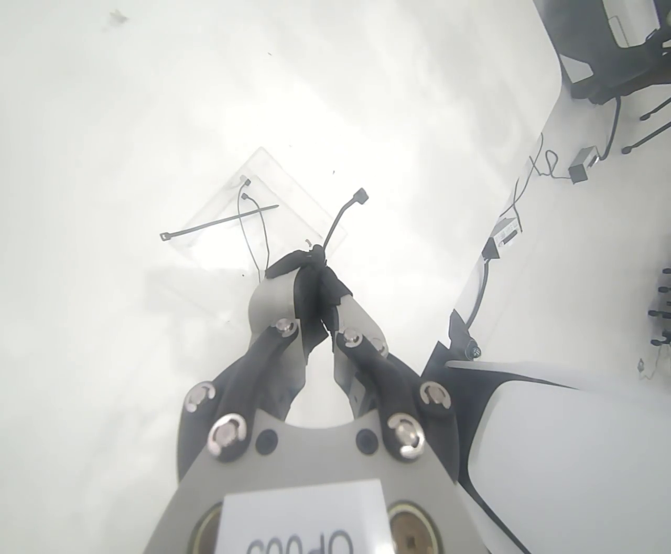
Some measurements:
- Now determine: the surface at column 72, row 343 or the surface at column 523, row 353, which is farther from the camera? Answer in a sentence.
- That would be the surface at column 523, row 353.
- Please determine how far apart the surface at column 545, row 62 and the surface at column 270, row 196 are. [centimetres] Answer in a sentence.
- They're about 51.5 centimeters apart.
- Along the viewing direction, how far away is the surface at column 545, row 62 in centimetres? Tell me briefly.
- 37.5 centimeters, roughly.
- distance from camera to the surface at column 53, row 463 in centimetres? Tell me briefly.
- Roughly 15.9 centimeters from the viewpoint.
